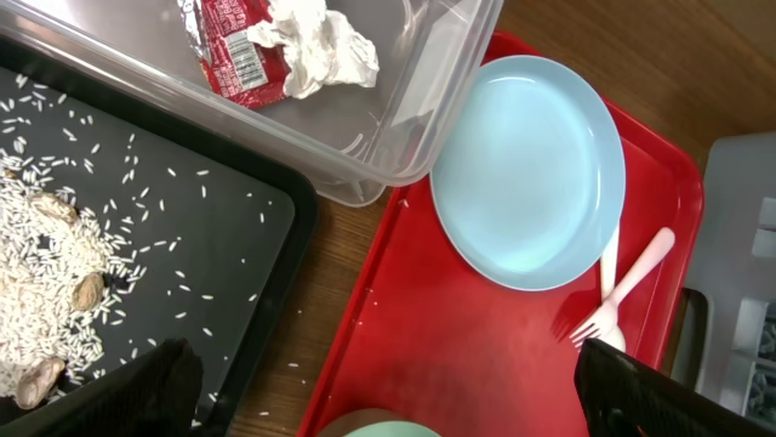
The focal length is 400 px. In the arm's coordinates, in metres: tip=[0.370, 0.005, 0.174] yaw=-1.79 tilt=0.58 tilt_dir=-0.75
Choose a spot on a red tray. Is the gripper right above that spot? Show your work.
Red tray: pixel (454, 353)
Spot straight below the gripper: (302, 278)
Offset right in the image ≈ 0.117 m
Offset up in the image ≈ -0.062 m
Image right, in the arm's axes = (cos(yaw), sin(yaw)) = (cos(-1.79), sin(-1.79)) = (-0.217, -0.976)
Image up, in the arm's axes = (-sin(yaw), cos(yaw)) = (0.976, -0.217)
Move = offset right × image right + offset up × image up = 0.117 × (-0.217, -0.976) + (-0.062) × (0.976, -0.217) = (-0.086, -0.101) m
Target = tip + move = (0.370, 0.005) + (-0.086, -0.101) = (0.284, -0.096) m
Length of the move = √((-0.086)² + (-0.101)²) = 0.133 m
Lined up (within 0.02 m)? 0.133 ≥ 0.02, so no
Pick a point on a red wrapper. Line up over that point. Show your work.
Red wrapper: pixel (246, 72)
Spot straight below the gripper: (302, 278)
Offset right in the image ≈ -0.038 m
Offset up in the image ≈ 0.131 m
Image right, in the arm's axes = (cos(yaw), sin(yaw)) = (cos(-1.79), sin(-1.79)) = (-0.217, -0.976)
Image up, in the arm's axes = (-sin(yaw), cos(yaw)) = (0.976, -0.217)
Move = offset right × image right + offset up × image up = -0.038 × (-0.217, -0.976) + 0.131 × (0.976, -0.217) = (0.136, 0.009) m
Target = tip + move = (0.370, 0.005) + (0.136, 0.009) = (0.506, 0.014) m
Length of the move = √(0.136² + 0.009²) = 0.136 m
Lined up before the move (within 0.02 m)? 0.136 ≥ 0.02, so no
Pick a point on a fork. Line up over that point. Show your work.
Fork: pixel (599, 323)
Spot straight below the gripper: (302, 278)
Offset right in the image ≈ 0.243 m
Offset up in the image ≈ -0.042 m
Image right, in the arm's axes = (cos(yaw), sin(yaw)) = (cos(-1.79), sin(-1.79)) = (-0.217, -0.976)
Image up, in the arm's axes = (-sin(yaw), cos(yaw)) = (0.976, -0.217)
Move = offset right × image right + offset up × image up = 0.243 × (-0.217, -0.976) + (-0.042) × (0.976, -0.217) = (-0.094, -0.228) m
Target = tip + move = (0.370, 0.005) + (-0.094, -0.228) = (0.276, -0.223) m
Length of the move = √((-0.094)² + (-0.228)²) = 0.247 m
Lined up before the move (within 0.02 m)? 0.247 ≥ 0.02, so no
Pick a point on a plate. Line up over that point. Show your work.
Plate: pixel (529, 169)
Spot straight below the gripper: (302, 278)
Offset right in the image ≈ 0.184 m
Offset up in the image ≈ 0.086 m
Image right, in the arm's axes = (cos(yaw), sin(yaw)) = (cos(-1.79), sin(-1.79)) = (-0.217, -0.976)
Image up, in the arm's axes = (-sin(yaw), cos(yaw)) = (0.976, -0.217)
Move = offset right × image right + offset up × image up = 0.184 × (-0.217, -0.976) + 0.086 × (0.976, -0.217) = (0.044, -0.198) m
Target = tip + move = (0.370, 0.005) + (0.044, -0.198) = (0.414, -0.193) m
Length of the move = √(0.044² + (-0.198)²) = 0.203 m
Lined up before the move (within 0.02 m)? 0.203 ≥ 0.02, so no
